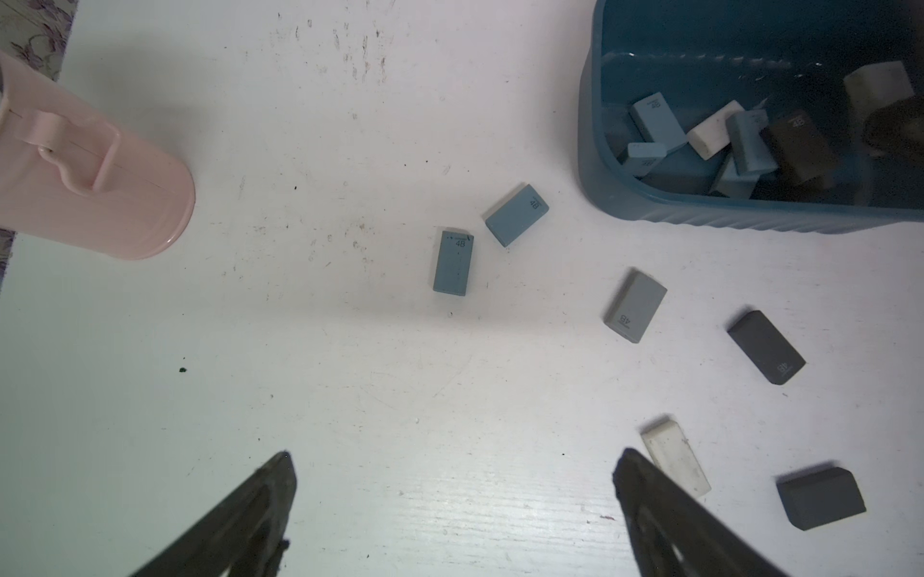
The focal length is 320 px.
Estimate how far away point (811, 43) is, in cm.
25.4
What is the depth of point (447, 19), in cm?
28.8
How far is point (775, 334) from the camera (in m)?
0.23
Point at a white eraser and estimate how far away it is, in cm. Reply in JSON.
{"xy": [665, 441], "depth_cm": 22.1}
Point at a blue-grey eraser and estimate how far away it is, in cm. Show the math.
Pixel: (521, 211)
Endpoints: (493, 234), (539, 196)
Apparent size = √((539 − 493)² + (234 − 196)²) = 60 px
True size ≈ 4.5 cm
Distance = focal length × true size / apparent size = 320 × 4.5 / 60 = 24.0 cm
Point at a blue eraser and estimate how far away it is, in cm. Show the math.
Pixel: (450, 281)
Endpoints: (448, 294), (458, 232)
Apparent size = √((458 − 448)² + (294 − 232)²) = 63 px
True size ≈ 4.5 cm
Distance = focal length × true size / apparent size = 320 × 4.5 / 63 = 22.9 cm
